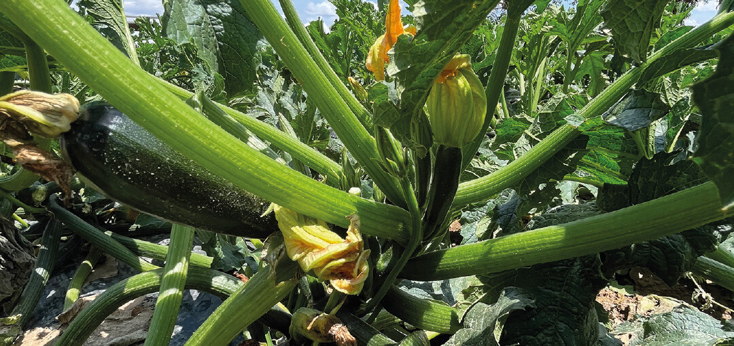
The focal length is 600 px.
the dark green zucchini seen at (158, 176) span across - 5.0cm.
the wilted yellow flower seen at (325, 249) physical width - 5.3cm.
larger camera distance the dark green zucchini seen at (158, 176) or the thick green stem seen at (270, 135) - The thick green stem.
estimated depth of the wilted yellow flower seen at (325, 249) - 43.0cm.
